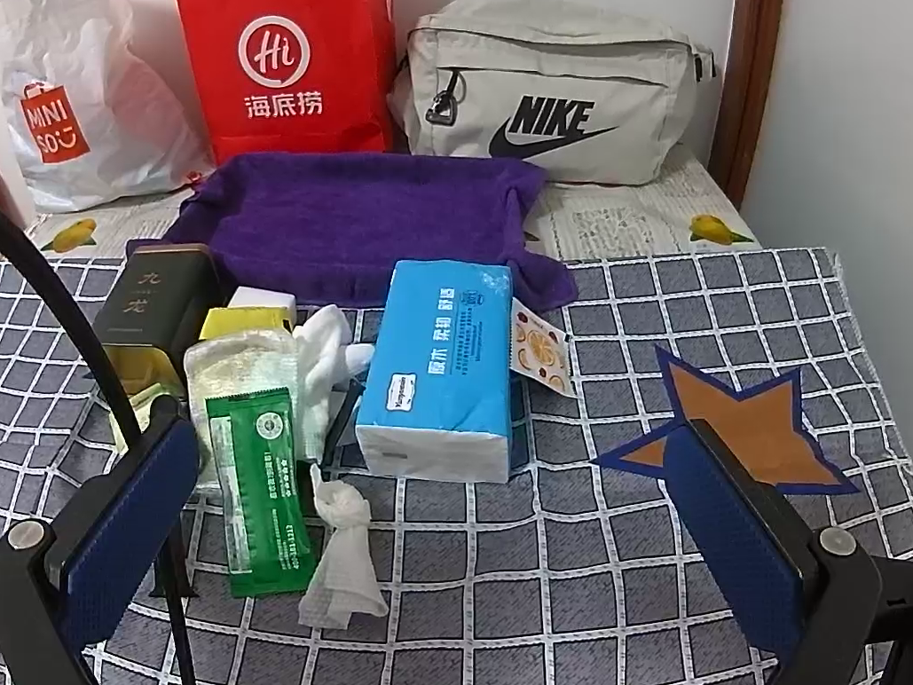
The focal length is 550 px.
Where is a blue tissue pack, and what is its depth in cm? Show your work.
Pixel: (443, 364)
Endpoints: (370, 365), (510, 375)
Apparent size = sqrt((510 - 370)^2 + (375 - 365)^2) = 140 px
Physical size: about 8.6 cm
Depth = focal length * physical size / apparent size = 550 * 8.6 / 140 = 33.8 cm
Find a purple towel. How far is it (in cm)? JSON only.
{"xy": [368, 217], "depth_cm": 55.8}
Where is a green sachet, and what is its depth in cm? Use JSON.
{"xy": [257, 501], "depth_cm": 29.2}
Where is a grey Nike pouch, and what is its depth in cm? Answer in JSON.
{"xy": [555, 90], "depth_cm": 56.4}
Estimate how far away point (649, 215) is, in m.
0.549
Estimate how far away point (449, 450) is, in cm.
30.2
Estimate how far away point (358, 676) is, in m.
0.223
